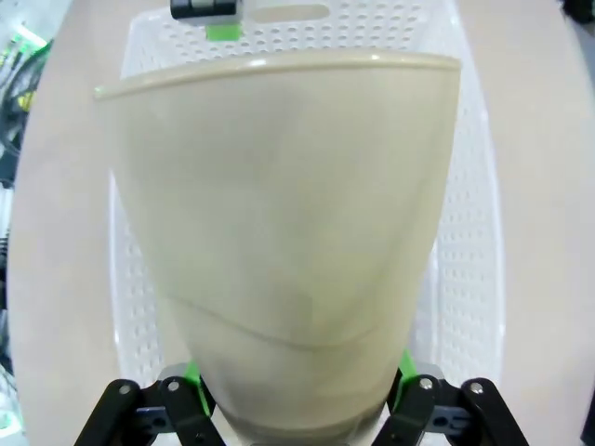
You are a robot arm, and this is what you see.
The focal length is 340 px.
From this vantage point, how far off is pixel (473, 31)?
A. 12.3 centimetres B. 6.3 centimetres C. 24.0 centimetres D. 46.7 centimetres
C
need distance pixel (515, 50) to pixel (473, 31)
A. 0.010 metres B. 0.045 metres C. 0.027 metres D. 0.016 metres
B
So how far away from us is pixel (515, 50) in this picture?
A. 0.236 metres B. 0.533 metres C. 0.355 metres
A
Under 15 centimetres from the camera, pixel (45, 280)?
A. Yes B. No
B
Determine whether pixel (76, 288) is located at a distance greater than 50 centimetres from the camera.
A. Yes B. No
B
